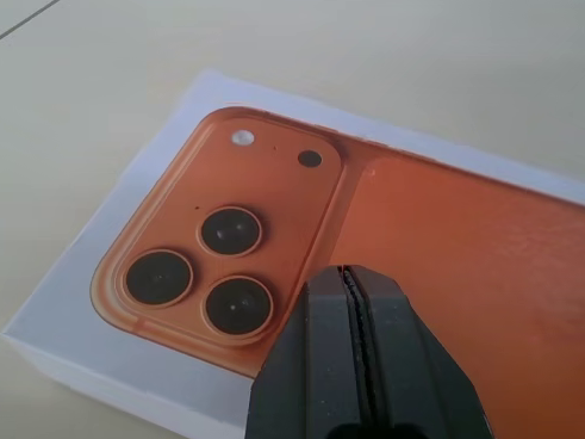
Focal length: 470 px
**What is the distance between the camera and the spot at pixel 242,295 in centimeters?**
10.6 cm

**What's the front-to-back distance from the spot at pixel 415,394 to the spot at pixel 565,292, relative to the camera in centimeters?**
5.1 cm

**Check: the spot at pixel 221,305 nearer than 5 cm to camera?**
no

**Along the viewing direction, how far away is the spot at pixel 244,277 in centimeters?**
10.9 cm

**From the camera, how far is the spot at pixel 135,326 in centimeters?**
10.2 cm

